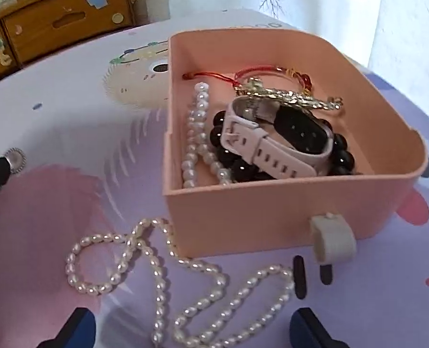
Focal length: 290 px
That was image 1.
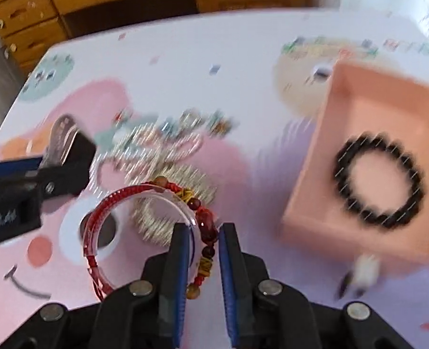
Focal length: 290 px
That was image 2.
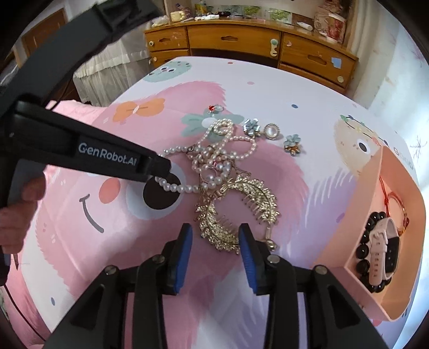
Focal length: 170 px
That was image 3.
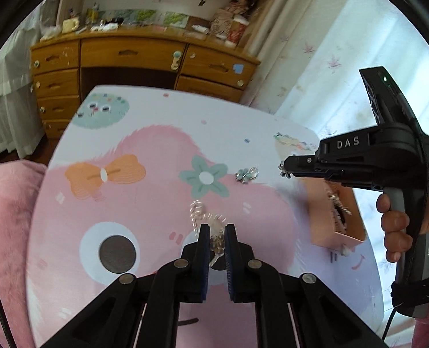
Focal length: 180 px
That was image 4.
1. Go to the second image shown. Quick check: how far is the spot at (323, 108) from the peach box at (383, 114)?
Roughly 0.095 m in a straight line.
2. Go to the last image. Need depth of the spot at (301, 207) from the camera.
0.281 m or so.
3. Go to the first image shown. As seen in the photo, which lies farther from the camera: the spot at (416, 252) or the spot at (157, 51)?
The spot at (157, 51) is deeper.
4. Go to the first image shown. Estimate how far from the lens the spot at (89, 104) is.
Approximately 0.238 m.
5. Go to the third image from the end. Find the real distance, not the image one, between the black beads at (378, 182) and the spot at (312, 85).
Looks like 0.135 m.
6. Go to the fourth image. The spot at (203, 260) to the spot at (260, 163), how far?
I'd say 0.260 m.
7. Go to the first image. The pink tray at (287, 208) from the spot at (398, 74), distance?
Around 0.250 m, point to point.
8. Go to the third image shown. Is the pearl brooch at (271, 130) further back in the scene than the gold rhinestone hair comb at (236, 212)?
yes
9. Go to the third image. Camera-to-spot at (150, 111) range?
I'd estimate 0.226 m.
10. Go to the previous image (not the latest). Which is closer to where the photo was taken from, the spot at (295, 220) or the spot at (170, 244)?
Looks like the spot at (170, 244).
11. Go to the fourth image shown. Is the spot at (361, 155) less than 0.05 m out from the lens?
no
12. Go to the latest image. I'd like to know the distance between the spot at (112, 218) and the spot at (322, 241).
I'd say 0.299 m.
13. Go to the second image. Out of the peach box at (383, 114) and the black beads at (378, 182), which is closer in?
Should be the black beads.
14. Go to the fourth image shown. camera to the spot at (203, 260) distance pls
Its depth is about 0.073 m.
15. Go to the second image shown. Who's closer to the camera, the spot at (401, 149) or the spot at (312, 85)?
That would be the spot at (401, 149).
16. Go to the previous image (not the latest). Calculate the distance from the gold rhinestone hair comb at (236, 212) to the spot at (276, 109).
Around 0.162 m.
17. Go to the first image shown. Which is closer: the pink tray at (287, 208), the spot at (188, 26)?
The closer one is the pink tray at (287, 208).
